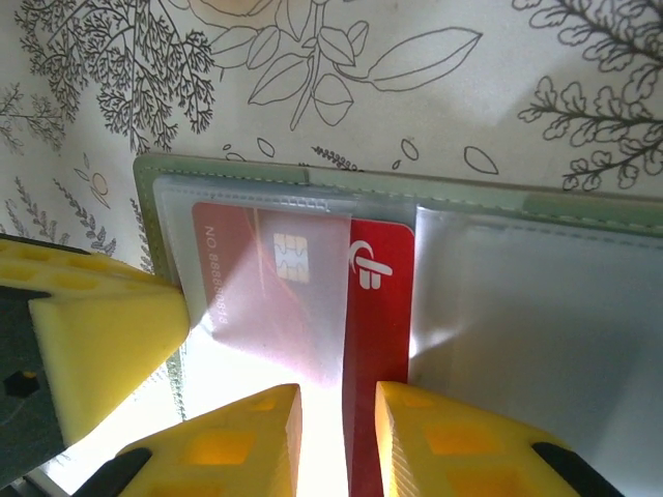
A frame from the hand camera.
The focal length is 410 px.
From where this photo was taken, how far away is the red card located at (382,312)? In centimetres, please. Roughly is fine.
9
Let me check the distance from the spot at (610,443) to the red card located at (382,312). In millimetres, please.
49
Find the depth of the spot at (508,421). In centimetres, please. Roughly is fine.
7
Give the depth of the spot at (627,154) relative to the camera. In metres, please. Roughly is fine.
0.06
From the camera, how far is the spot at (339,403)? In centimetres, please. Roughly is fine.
11
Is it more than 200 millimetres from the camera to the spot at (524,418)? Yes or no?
No
